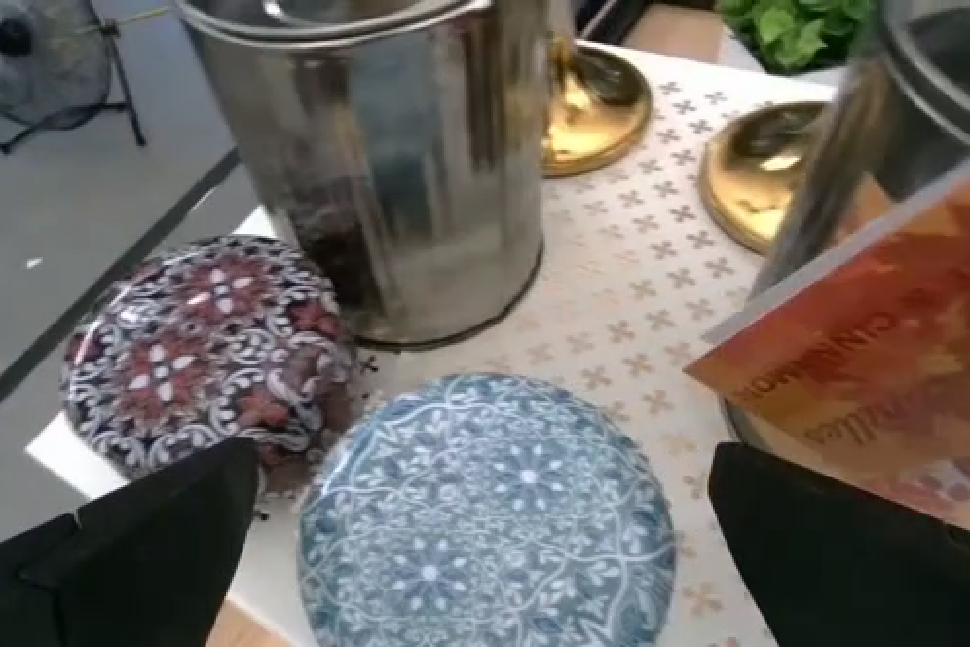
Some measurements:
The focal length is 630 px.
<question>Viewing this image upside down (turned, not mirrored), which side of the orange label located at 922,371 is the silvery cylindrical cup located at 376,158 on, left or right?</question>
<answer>right</answer>
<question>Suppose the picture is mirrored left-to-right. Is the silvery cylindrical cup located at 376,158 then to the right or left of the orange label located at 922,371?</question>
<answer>right</answer>
